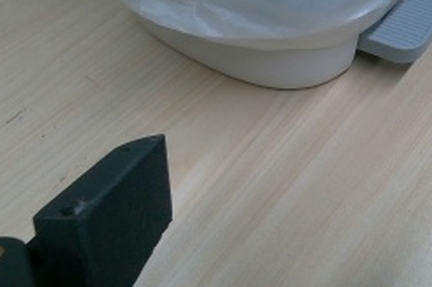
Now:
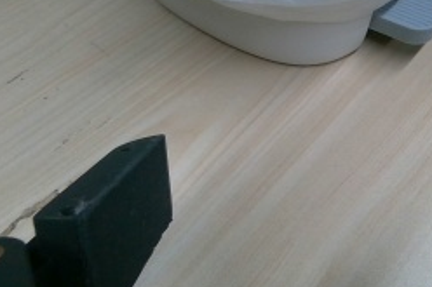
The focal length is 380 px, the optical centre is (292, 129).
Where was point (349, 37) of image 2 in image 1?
[336, 60]
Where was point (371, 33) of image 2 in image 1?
[360, 54]
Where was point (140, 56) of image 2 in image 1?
[134, 88]
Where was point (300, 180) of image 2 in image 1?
[294, 207]
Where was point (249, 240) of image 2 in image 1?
[245, 272]
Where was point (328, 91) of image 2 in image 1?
[320, 114]
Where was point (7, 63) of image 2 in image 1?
[7, 103]
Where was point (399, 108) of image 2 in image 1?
[392, 128]
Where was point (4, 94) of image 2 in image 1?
[4, 135]
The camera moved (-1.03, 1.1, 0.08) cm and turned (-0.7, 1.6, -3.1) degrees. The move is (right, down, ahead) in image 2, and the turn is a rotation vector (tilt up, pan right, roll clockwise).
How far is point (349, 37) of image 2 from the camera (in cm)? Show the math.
In image 1: (336, 60)
Lens distortion: small
Without the rotation = (336, 60) rotated by (0.7, -1.6, 3.1) degrees = (329, 58)
Shift in y = 58 − 37 = 21 px
Pixels from centre = 58 − 129 = -71 px
Depth = (focal length × move down − pixels from centre × move ahead) / shift = (380 × 1.1 − (-71) × 0.08) / 21 = (418 − (-5.68)) / 21 = 423.68 / 21 = 20.2 cm
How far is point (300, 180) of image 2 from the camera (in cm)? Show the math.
In image 1: (294, 207)
Lens distortion: small
Without the rotation = (294, 207) rotated by (0.7, -1.6, 3.1) degrees = (279, 202)
Shift in y = 202 − 180 = 22 px
Pixels from centre = 202 − 129 = 73 px
Depth = (focal length × move down − pixels from centre × move ahead) / shift = (380 × 1.1 − 73 × 0.08) / 22 = (418 − 5.84) / 22 = 412.16 / 22 = 18.7 cm
